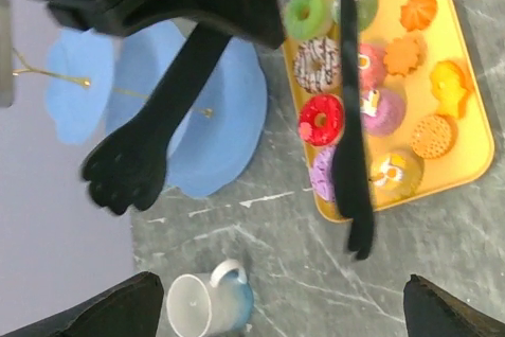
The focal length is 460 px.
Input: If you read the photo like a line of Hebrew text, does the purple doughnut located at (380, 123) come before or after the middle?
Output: before
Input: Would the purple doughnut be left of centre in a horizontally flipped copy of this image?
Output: yes
